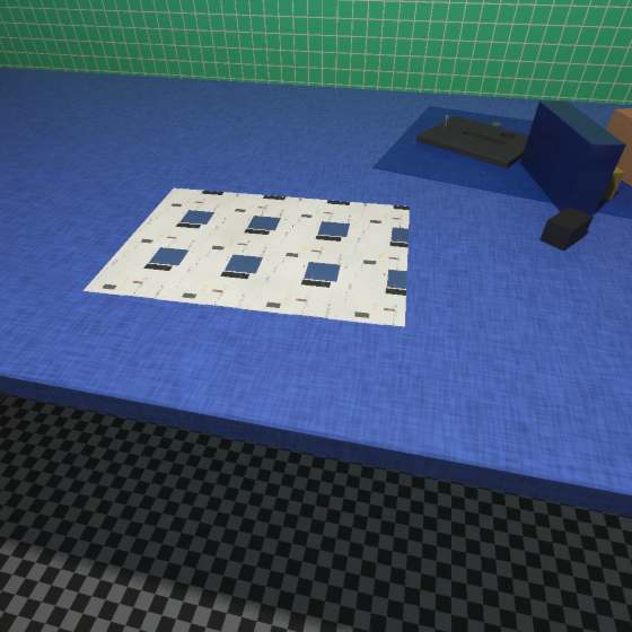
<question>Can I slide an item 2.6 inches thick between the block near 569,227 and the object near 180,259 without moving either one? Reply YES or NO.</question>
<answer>YES</answer>
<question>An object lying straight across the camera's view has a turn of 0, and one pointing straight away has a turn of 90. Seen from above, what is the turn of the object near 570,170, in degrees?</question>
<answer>89 deg</answer>
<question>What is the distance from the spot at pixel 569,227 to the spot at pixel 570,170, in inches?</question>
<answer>3.6 inches</answer>
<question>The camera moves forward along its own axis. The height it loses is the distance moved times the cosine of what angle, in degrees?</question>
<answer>48 deg</answer>
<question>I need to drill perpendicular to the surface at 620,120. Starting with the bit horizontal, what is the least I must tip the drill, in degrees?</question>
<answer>1 deg</answer>
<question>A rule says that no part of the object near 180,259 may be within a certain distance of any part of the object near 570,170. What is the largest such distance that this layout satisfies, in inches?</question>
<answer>6.8 inches</answer>
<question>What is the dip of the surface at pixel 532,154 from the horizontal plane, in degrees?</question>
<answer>90 deg</answer>
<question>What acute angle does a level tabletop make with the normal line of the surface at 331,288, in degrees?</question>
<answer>90 deg</answer>
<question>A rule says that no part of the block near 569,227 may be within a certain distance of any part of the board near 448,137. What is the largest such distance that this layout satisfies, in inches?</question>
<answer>5.8 inches</answer>
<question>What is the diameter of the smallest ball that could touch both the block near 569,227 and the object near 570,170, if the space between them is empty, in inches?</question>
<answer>1.0 inches</answer>
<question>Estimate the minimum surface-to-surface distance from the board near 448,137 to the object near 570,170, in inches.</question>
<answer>0.2 inches</answer>
